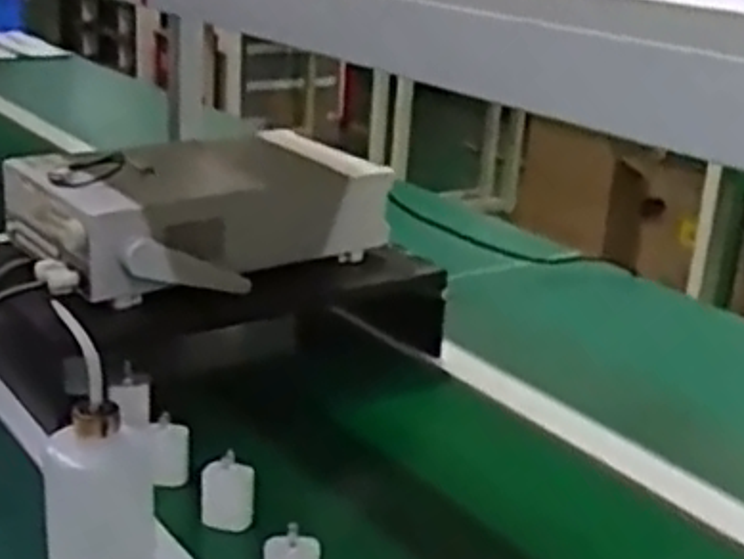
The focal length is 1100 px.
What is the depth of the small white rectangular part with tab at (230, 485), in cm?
92.4
